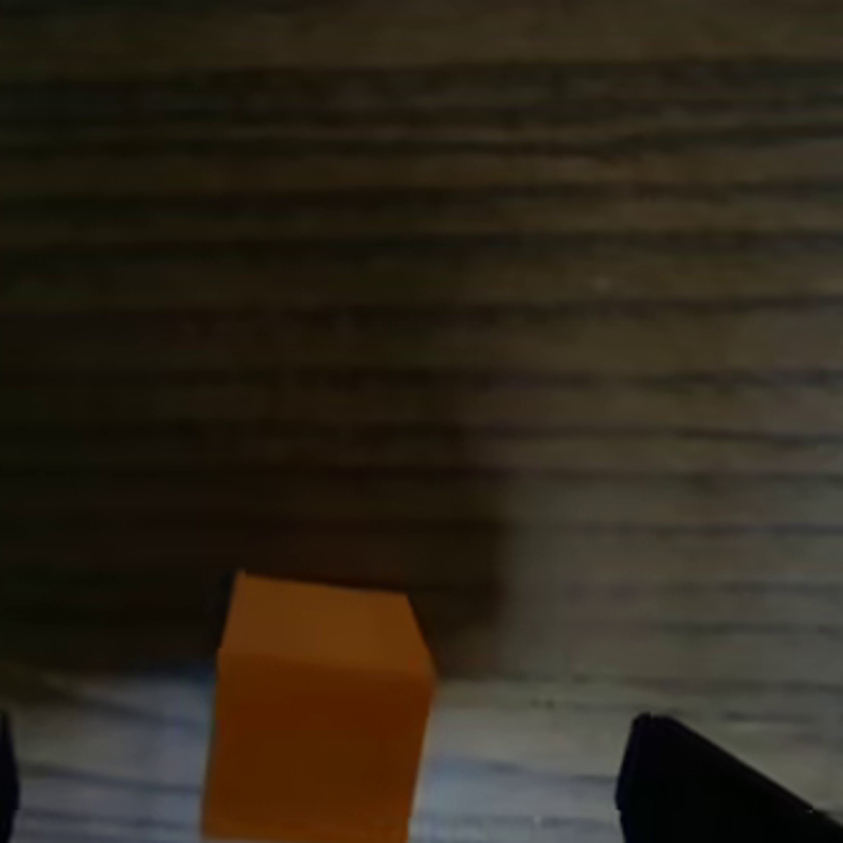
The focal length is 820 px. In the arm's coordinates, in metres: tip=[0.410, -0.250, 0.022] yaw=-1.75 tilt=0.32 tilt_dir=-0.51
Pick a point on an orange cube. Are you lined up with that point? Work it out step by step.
Orange cube: at (315, 717)
Where the gripper would land: (309, 743)
Offset right in the picture ≈ 0.001 m
Offset up in the picture ≈ 0.004 m
Picture right, in the arm's axes = (cos(yaw), sin(yaw)) = (cos(-1.75), sin(-1.75)) = (-0.178, -0.984)
Picture up, in the arm's axes = (-sin(yaw), cos(yaw)) = (0.984, -0.178)
Move = offset right × picture right + offset up × picture up = 0.001 × (-0.178, -0.984) + 0.004 × (0.984, -0.178) = (0.004, -0.002) m
Target = tip + move = (0.410, -0.250) + (0.004, -0.002) = (0.414, -0.252) m
Distance to move = √(0.004² + (-0.002)²) = 0.004 m
Lined up (within 0.02 m)? 0.004 < 0.02, so yes
